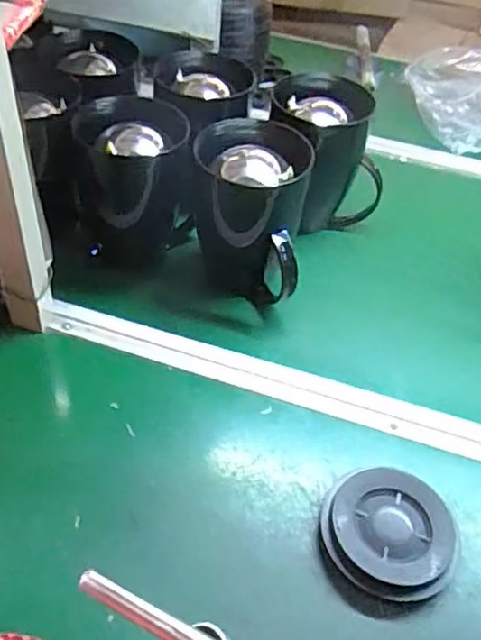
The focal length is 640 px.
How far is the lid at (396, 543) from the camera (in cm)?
57.2
